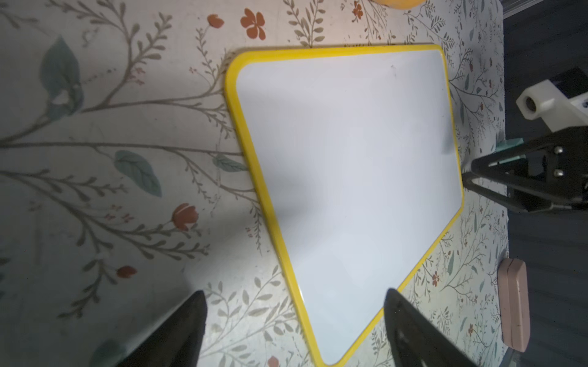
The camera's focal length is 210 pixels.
From the tips of the fingers, how far is it to the floral table cover located at (x=133, y=224)? -> 3.1 in.
Is the whiteboard located at (x=344, y=121) to the gripper's left or to its right? -> Right.
What's the vertical misalignment between the gripper heading and the whiteboard located at (x=344, y=121), seen in the wrist cam? -> 2.2 in up.
How much more forward travel do the fingers need to be level with the whiteboard located at (x=344, y=121)? -> 4.1 in.
